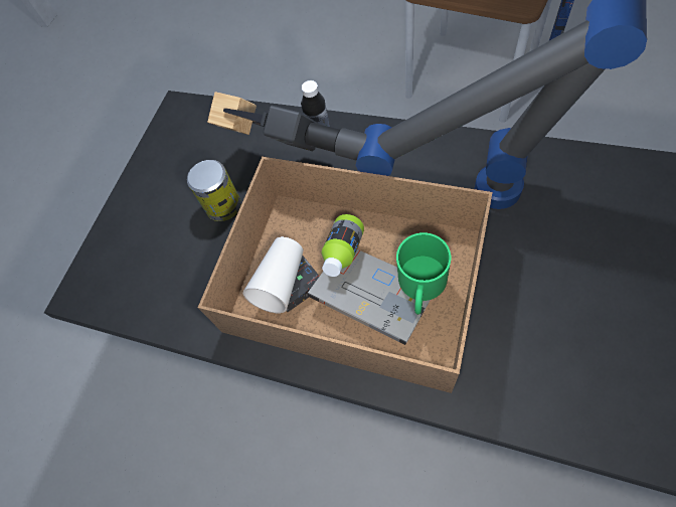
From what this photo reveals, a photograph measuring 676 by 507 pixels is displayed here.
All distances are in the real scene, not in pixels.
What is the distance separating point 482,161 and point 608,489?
3.165 ft

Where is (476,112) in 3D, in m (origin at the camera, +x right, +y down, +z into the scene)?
(0.196, -0.201, 0.722)

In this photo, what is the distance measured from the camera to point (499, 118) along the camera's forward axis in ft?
6.31

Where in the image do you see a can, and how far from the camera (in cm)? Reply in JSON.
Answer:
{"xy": [214, 190], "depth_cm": 89.6}

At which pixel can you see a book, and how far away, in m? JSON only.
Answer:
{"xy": [370, 297], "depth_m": 0.835}

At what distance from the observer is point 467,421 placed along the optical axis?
0.77m

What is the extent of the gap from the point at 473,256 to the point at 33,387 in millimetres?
1538

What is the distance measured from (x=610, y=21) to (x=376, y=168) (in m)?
0.38

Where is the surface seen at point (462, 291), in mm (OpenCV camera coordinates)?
(210, 64, 860)

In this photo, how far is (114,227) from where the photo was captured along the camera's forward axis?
101.0cm

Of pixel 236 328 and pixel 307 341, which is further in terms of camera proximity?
pixel 236 328

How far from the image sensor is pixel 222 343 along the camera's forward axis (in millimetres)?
867

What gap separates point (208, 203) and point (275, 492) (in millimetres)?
916

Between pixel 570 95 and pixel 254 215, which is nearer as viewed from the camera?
pixel 570 95

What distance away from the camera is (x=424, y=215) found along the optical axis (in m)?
0.92

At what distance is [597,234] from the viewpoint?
2.900 ft

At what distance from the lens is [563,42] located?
0.63 metres

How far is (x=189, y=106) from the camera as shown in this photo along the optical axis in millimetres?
1147

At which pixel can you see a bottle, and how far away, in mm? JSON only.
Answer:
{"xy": [341, 243], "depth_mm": 824}
